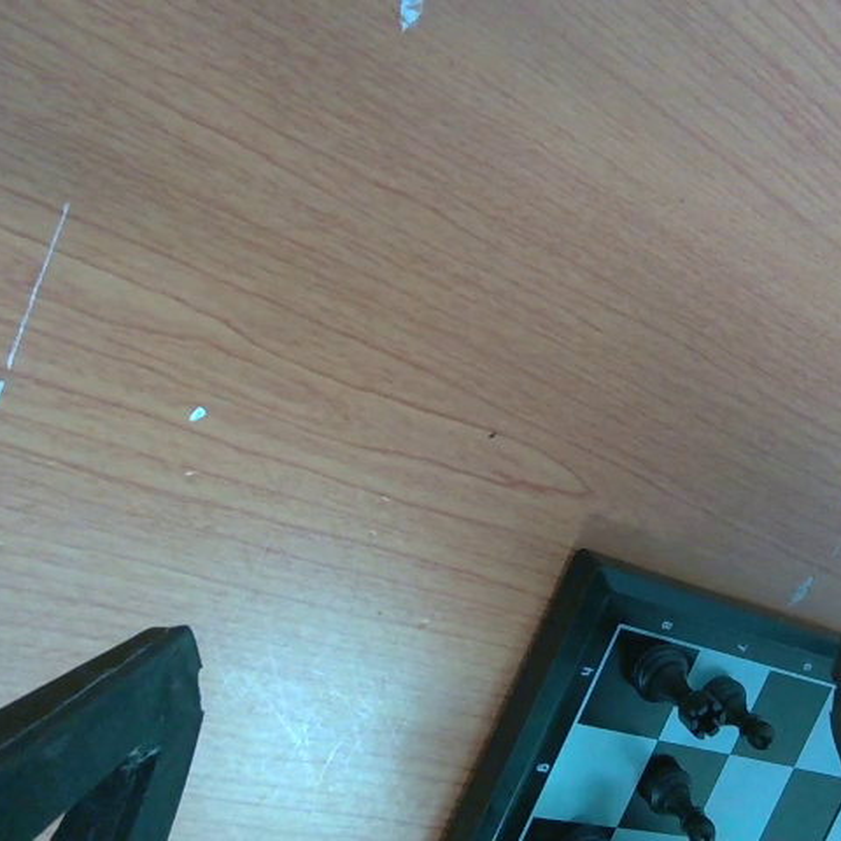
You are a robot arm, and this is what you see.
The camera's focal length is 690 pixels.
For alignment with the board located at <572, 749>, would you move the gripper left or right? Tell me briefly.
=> Right, that's it.
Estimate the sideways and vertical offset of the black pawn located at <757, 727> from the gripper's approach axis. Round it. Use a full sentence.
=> It's 7 centimeters to the right and 10 centimeters down in the gripper's frame.
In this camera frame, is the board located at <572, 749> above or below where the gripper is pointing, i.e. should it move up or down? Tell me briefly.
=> Down, in the camera frame.
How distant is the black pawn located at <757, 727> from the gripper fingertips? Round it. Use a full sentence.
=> The fingertips are 14 centimeters from the black pawn located at <757, 727>.
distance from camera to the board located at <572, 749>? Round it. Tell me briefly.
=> Estimated at 20 centimeters.
